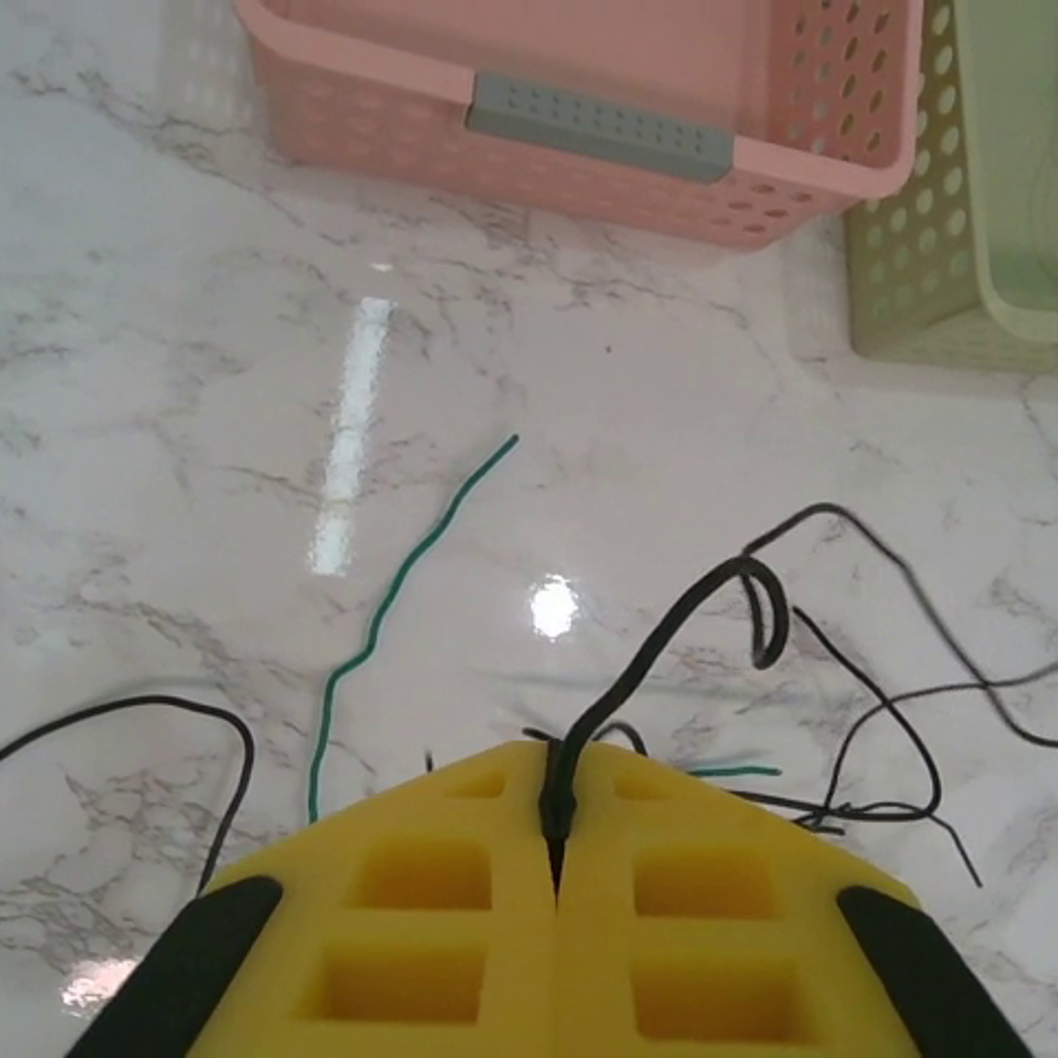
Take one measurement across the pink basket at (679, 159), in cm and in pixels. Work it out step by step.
Actual size ≈ 20.7 cm
Edges: (272, 124), (913, 124)
Size in pixels = 913 − 272 = 641 px
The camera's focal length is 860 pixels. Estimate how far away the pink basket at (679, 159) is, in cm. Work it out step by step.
Depth = focal length × actual size ÷ size in pixels = 860 × 20.7 ÷ 641 = 27.8 cm
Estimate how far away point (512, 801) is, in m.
0.077
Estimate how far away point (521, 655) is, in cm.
30.9
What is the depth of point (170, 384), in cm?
28.4
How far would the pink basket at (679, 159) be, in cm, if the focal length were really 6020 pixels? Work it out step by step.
Depth = focal length × actual size ÷ size in pixels = 6020 × 20.7 ÷ 641 = 194.4 cm
